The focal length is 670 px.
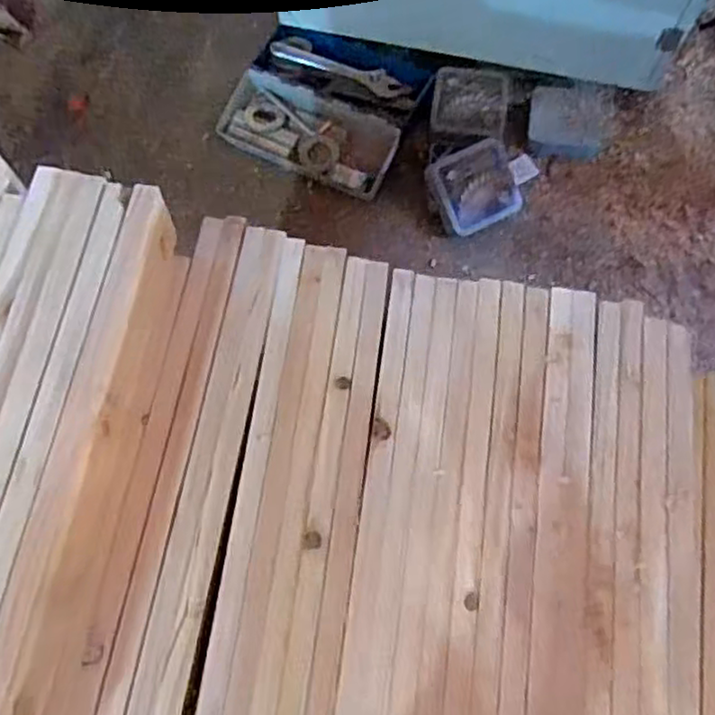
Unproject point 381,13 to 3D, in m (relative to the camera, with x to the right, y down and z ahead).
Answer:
(0.051, -0.740, 1.445)

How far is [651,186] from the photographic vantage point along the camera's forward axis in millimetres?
1401

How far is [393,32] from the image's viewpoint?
57.27 inches

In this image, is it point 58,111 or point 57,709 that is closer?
point 57,709

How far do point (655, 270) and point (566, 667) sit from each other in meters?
1.056

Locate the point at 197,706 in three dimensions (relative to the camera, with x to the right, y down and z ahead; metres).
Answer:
(-0.110, 0.239, 0.460)

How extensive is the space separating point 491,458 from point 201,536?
0.749 ft

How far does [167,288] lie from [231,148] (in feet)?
3.162

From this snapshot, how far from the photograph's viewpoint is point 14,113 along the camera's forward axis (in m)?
1.555

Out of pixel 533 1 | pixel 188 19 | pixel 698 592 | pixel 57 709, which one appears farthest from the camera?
pixel 188 19

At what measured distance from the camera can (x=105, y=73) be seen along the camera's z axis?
1.553 m

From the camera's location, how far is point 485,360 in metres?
0.551

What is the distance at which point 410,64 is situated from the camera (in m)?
1.433

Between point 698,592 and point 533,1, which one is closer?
point 698,592

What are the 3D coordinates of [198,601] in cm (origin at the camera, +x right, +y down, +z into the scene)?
(-11.5, 17.7, 48.7)

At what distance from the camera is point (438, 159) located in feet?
4.305

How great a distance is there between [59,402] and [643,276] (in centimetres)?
118.3

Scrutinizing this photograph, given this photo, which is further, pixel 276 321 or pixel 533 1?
pixel 533 1

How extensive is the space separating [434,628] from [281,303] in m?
0.284

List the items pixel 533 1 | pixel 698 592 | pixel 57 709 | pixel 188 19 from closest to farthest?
pixel 57 709 < pixel 698 592 < pixel 533 1 < pixel 188 19

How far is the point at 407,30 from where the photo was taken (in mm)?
1441

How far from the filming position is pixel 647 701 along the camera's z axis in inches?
17.85

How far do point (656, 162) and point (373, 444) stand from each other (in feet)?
3.874
